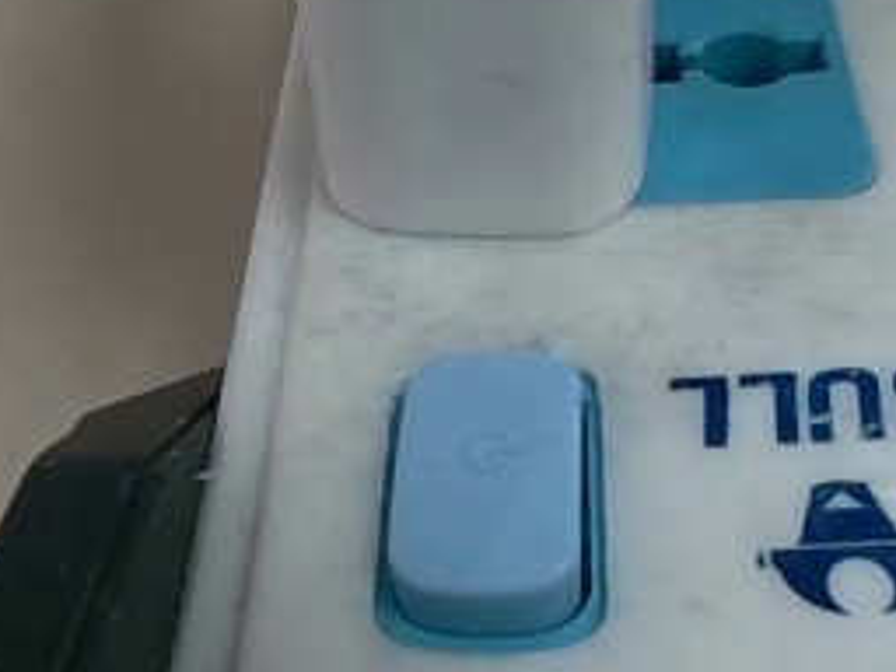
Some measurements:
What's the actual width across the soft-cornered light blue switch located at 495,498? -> About 1.2 centimeters.
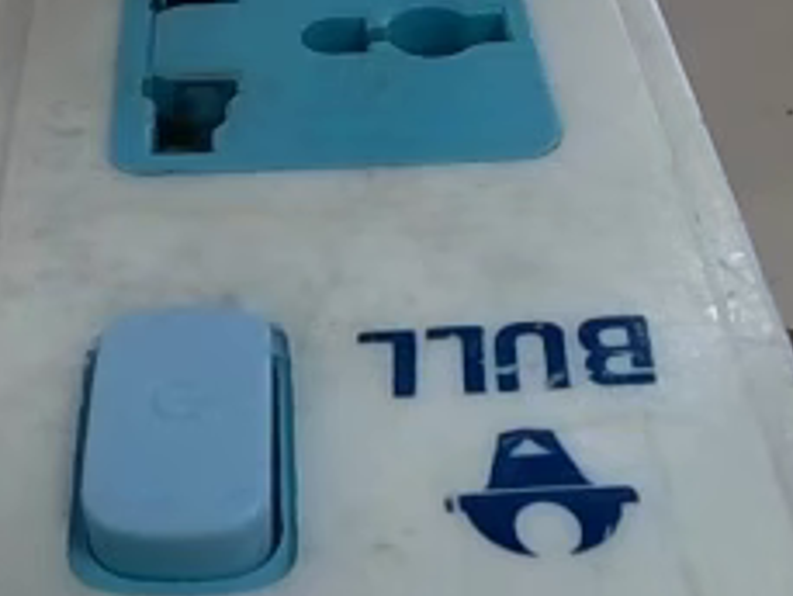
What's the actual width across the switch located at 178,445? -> About 1.2 centimeters.
